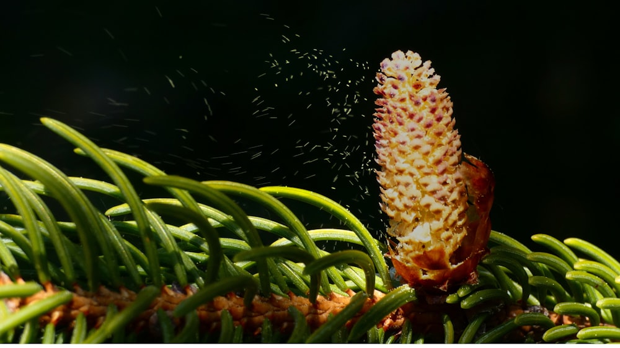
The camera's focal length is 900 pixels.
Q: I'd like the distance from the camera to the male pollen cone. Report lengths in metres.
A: 0.085 meters
